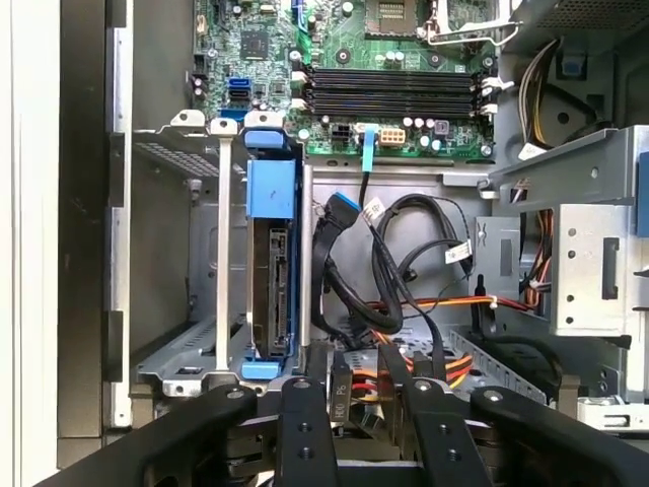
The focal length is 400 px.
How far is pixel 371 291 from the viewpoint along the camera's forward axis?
33.9 cm

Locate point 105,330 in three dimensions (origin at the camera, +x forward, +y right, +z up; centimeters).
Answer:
(17.1, -9.4, -3.5)

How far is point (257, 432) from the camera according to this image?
0.335ft

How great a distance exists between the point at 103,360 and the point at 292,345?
83 mm

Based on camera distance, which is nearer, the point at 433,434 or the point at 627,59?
the point at 433,434

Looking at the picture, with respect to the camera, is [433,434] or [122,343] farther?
[122,343]

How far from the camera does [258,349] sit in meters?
0.189

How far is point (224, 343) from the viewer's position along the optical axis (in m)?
0.188

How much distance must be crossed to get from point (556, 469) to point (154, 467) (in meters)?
0.088

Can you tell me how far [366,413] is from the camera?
0.544 ft

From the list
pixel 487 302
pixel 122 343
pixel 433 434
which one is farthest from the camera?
pixel 487 302

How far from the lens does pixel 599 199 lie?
204 mm

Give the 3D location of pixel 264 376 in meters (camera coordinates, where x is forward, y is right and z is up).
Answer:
(0.178, -0.027, -0.057)

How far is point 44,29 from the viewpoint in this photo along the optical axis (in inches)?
13.08

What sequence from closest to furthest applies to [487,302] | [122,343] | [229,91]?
[122,343] → [487,302] → [229,91]

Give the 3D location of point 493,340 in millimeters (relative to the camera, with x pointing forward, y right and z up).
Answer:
(260, 110, -60)

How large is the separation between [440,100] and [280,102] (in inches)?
5.06

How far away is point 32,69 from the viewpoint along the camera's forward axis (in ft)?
1.093

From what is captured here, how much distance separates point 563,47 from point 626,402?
280 millimetres

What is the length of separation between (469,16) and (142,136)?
0.279m

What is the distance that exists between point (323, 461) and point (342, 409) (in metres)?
0.087

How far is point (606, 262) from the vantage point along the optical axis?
184 mm

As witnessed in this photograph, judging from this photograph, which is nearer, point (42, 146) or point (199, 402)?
point (199, 402)
